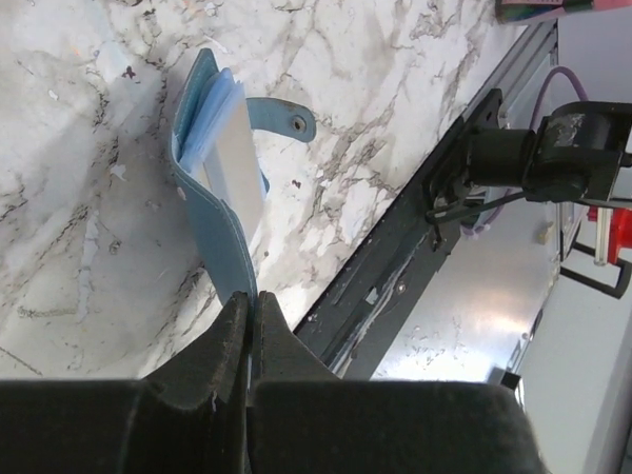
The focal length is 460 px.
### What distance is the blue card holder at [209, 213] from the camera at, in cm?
16.9 cm

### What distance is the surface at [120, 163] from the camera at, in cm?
21.4 cm

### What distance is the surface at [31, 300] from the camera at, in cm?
19.0 cm

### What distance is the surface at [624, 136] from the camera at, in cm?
41.8 cm

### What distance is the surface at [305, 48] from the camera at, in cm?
30.3 cm

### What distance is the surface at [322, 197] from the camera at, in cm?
34.3 cm

